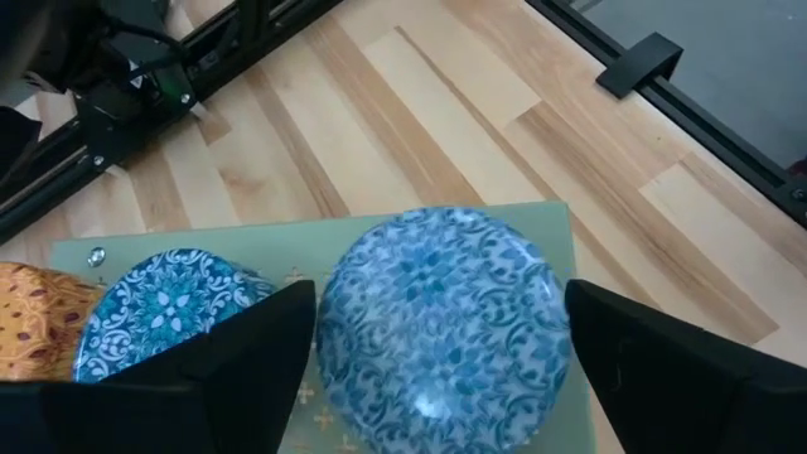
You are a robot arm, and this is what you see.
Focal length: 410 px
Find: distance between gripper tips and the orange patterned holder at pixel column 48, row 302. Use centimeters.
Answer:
Roughly 15.1 cm
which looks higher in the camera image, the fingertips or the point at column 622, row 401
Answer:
The fingertips
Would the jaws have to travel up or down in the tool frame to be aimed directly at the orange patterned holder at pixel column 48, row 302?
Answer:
Down
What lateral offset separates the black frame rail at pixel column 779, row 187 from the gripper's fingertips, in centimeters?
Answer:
Right by 23.8 cm
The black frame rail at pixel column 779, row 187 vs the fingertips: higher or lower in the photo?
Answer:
Higher
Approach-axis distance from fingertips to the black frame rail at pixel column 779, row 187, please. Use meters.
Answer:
Roughly 0.167 m
